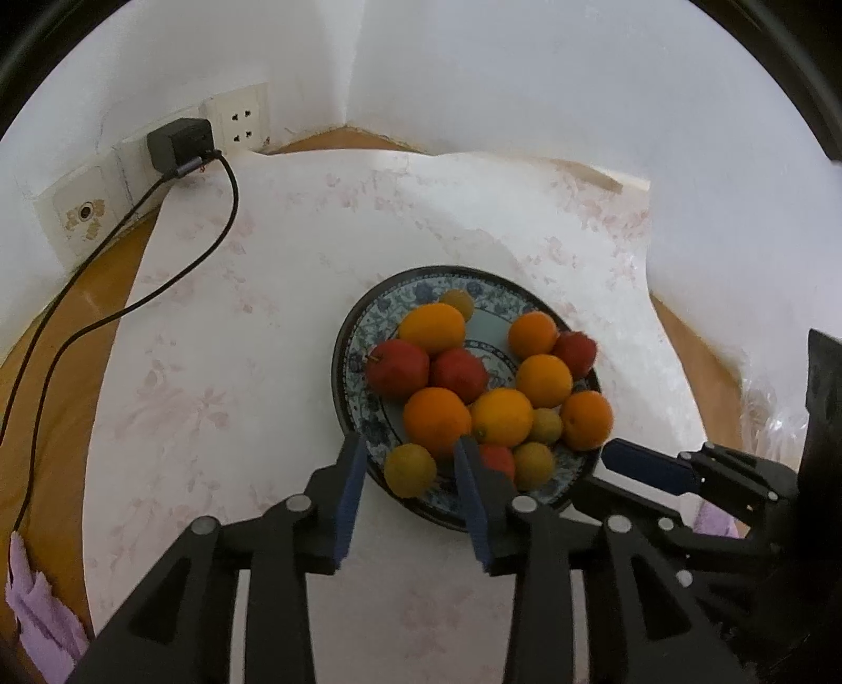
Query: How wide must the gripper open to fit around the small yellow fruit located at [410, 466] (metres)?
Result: 0.023m.
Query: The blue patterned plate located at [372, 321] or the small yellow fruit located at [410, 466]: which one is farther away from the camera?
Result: The blue patterned plate.
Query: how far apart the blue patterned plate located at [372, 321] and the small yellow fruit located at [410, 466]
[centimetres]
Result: 9.5cm.
